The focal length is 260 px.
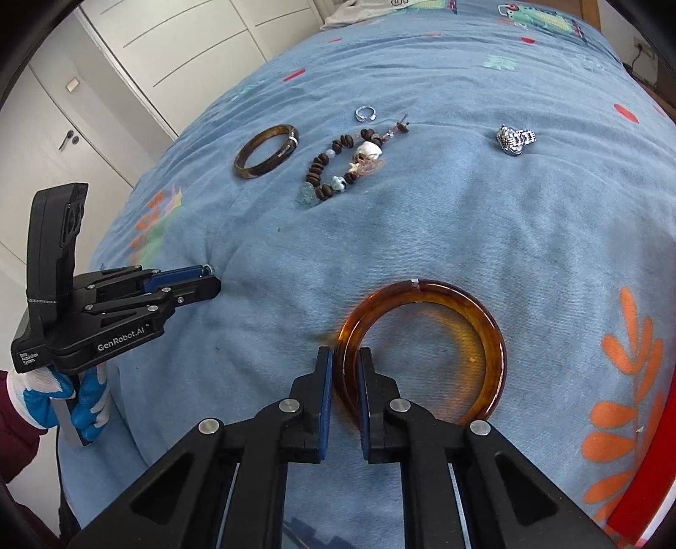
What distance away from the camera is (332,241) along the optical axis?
0.150 m

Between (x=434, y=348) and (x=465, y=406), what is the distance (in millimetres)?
29

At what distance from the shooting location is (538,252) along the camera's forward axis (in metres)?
0.102

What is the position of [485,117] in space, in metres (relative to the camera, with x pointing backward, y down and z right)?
(-0.156, -0.139, 0.115)

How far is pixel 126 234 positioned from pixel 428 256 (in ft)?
1.607

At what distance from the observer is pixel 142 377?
0.170 m

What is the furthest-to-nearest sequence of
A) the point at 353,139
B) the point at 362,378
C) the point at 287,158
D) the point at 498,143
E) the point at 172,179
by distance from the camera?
the point at 172,179, the point at 287,158, the point at 353,139, the point at 498,143, the point at 362,378

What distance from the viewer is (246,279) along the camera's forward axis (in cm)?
16.7

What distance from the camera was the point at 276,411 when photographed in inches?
2.92

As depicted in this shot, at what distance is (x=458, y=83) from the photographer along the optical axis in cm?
18.9

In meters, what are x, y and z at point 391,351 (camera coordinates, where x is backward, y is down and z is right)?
(-0.112, 0.028, 0.021)

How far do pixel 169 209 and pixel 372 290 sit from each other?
0.305 m

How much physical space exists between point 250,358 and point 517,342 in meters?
0.138

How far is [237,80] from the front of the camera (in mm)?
941

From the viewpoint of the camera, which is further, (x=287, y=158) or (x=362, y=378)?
(x=287, y=158)

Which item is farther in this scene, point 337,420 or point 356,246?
point 356,246

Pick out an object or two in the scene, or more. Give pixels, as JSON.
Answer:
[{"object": "amber bangle", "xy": [422, 350]}, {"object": "red box", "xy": [659, 443]}]

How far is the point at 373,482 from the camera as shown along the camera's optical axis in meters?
0.089
